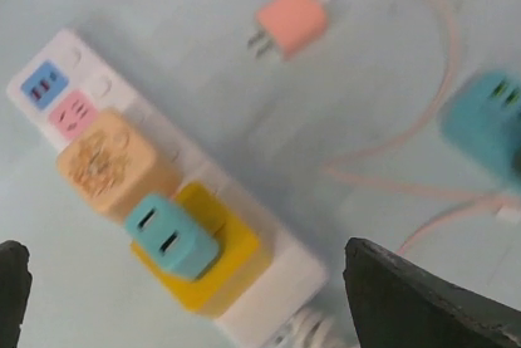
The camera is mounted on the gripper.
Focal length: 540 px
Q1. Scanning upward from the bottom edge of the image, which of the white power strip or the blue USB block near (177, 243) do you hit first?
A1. the blue USB block

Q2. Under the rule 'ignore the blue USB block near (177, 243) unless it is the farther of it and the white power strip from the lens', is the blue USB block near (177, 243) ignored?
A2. yes

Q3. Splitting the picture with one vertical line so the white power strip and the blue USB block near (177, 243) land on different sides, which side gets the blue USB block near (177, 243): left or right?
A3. right

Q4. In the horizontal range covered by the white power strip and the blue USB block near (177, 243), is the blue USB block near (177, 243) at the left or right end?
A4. right

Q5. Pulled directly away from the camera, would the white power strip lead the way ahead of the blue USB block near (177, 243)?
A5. yes

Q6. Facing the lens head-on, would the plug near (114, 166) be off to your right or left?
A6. right

